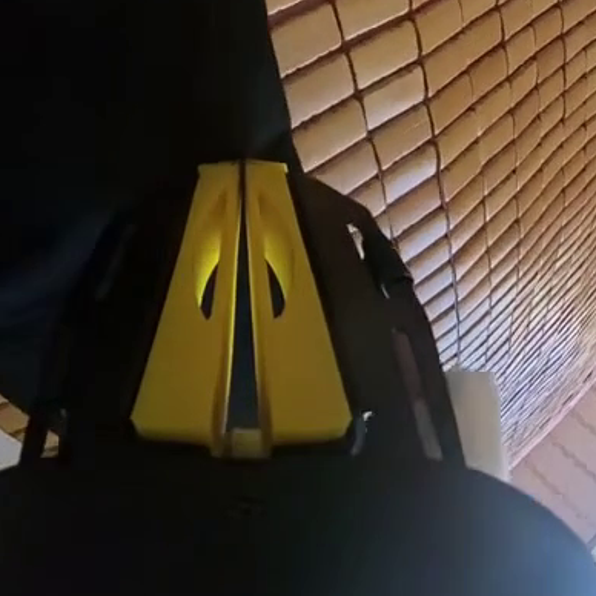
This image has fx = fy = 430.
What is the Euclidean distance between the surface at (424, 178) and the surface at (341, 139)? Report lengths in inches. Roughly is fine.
Approximately 3 in
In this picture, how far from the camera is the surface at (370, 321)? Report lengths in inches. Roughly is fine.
Approximately 3 in
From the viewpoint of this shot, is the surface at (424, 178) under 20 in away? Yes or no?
Yes
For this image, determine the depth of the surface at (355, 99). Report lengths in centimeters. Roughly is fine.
Approximately 17 cm
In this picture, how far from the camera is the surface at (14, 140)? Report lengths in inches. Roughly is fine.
Approximately 4 in
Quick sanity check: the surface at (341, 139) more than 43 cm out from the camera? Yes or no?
No
